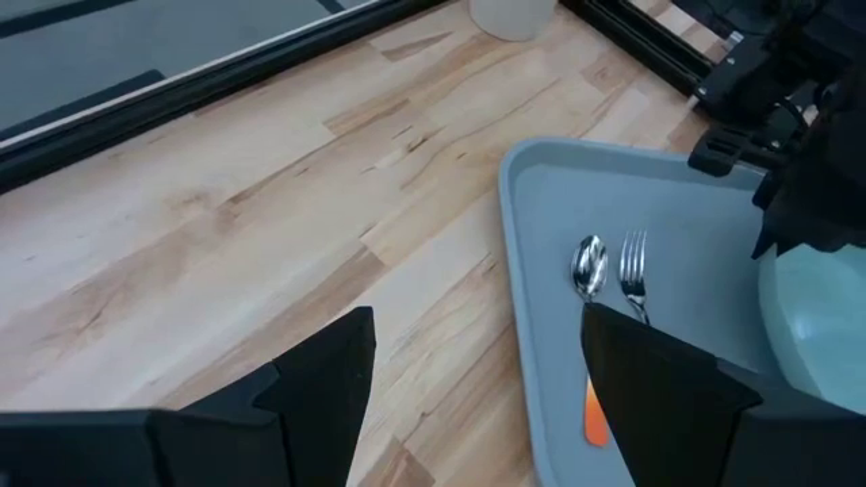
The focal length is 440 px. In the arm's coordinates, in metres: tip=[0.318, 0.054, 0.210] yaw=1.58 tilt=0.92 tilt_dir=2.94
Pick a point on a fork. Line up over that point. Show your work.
Fork: pixel (633, 268)
Spot straight below the gripper: (367, 441)
Gap right in the image ≈ 0.237 m
Gap up in the image ≈ 0.158 m
Image right, in the arm's axes = (cos(yaw), sin(yaw)) = (cos(1.58), sin(1.58)) = (-0.009, 1.000)
Image up, in the arm's axes = (-sin(yaw), cos(yaw)) = (-1.000, -0.009)
Move = gap right · image right + gap up · image up = 0.237 · (-0.009, 1.000) + 0.158 · (-1.000, -0.009) = (-0.160, 0.236) m
Target = tip + move = (0.318, 0.054) + (-0.160, 0.236) = (0.158, 0.290) m
Length of the move = √((-0.160)² + 0.236²) = 0.285 m
Lined up before the move (within 0.02 m)? 0.285 ≥ 0.02, so no
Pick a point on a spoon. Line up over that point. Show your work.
Spoon: pixel (589, 264)
Spot straight below the gripper: (367, 441)
Gap right in the image ≈ 0.180 m
Gap up in the image ≈ 0.148 m
Image right, in the arm's axes = (cos(yaw), sin(yaw)) = (cos(1.58), sin(1.58)) = (-0.009, 1.000)
Image up, in the arm's axes = (-sin(yaw), cos(yaw)) = (-1.000, -0.009)
Move = gap right · image right + gap up · image up = 0.180 · (-0.009, 1.000) + 0.148 · (-1.000, -0.009) = (-0.150, 0.179) m
Target = tip + move = (0.318, 0.054) + (-0.150, 0.179) = (0.168, 0.233) m
Length of the move = √((-0.150)² + 0.179²) = 0.234 m
Lined up before the move (within 0.02 m)? 0.234 ≥ 0.02, so no
